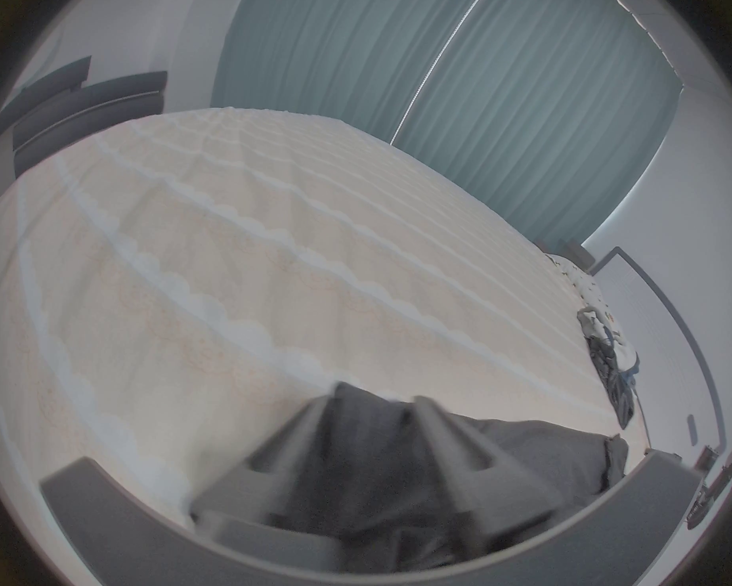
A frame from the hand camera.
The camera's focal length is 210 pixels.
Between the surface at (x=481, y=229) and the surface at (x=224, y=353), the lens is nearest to the surface at (x=224, y=353).
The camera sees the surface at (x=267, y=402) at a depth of 8.0 centimeters.
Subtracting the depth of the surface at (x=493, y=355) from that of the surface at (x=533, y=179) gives 89.3 centimeters.
